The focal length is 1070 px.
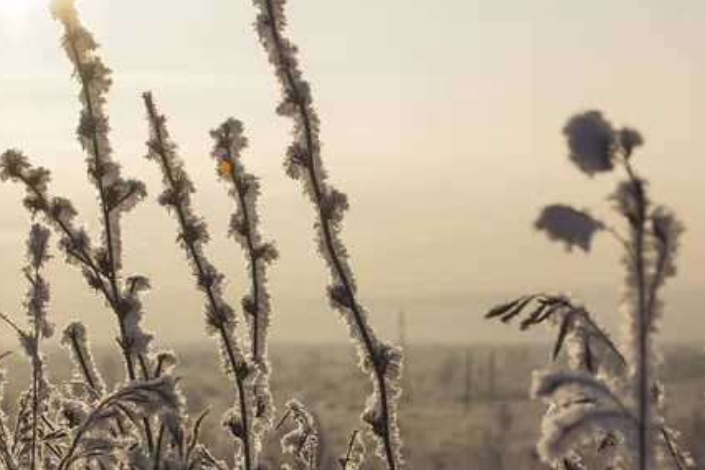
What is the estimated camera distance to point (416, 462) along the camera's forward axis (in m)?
51.3

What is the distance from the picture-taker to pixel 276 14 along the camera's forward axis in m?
4.19

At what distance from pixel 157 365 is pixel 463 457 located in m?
47.8

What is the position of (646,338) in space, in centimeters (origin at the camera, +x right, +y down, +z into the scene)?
(55, 19, 197)

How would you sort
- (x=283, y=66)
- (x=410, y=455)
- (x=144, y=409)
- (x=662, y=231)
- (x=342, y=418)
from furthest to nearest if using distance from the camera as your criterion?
(x=342, y=418) → (x=410, y=455) → (x=283, y=66) → (x=144, y=409) → (x=662, y=231)

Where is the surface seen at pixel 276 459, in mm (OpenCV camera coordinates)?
(-2399, 7096, 33715)

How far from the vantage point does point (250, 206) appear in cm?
466

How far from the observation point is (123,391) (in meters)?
3.07

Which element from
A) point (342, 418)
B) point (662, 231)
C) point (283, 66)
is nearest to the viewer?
point (662, 231)

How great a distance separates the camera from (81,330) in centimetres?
466

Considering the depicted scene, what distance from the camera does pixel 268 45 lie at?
4.14m

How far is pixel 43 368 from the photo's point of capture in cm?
403

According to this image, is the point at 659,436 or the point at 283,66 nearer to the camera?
the point at 659,436

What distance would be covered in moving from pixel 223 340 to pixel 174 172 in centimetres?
75

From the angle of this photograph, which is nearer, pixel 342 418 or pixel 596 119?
pixel 596 119

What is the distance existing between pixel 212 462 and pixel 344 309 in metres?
0.84

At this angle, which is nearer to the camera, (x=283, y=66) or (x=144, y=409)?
(x=144, y=409)

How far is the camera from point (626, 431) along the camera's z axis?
2139mm

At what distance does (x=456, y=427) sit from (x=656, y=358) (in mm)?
69266

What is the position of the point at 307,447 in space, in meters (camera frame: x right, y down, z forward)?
(-0.19, 0.89, 4.45)

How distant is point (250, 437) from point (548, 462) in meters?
2.06

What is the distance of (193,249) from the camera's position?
4419 millimetres

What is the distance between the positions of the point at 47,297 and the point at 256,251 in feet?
2.89
